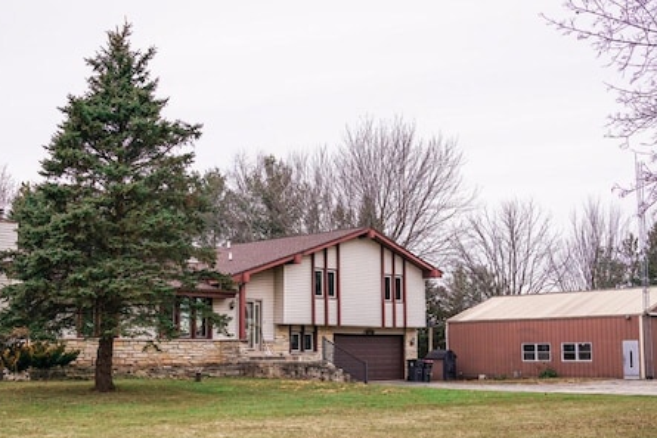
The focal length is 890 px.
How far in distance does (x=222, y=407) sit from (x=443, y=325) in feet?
95.3

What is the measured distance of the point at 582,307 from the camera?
3726cm

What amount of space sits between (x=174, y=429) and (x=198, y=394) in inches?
313

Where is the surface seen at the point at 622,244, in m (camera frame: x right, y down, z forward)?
(17.89, 1.54, 55.21)

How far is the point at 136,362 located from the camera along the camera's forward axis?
2905 cm

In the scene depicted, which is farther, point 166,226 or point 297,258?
point 297,258

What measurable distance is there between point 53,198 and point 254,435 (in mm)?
10447

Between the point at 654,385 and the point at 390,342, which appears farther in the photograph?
the point at 390,342

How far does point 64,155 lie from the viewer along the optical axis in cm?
2104

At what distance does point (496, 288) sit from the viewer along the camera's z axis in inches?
2142

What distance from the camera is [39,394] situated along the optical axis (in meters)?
21.0

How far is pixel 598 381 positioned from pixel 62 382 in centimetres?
1874

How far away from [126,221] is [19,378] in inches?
381

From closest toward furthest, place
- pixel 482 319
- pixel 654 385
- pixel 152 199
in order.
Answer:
pixel 152 199 < pixel 654 385 < pixel 482 319

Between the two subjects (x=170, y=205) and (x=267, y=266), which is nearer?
(x=170, y=205)

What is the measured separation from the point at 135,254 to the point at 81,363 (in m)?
8.27

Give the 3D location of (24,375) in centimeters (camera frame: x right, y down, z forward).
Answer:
(-964, 496, 2772)

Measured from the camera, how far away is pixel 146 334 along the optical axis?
22.2m

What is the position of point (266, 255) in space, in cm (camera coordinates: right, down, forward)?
(-242, 144, 3462)

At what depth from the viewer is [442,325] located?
151 ft

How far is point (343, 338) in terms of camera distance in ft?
118

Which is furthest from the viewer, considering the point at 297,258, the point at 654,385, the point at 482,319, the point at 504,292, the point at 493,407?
the point at 504,292

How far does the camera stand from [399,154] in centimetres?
4616
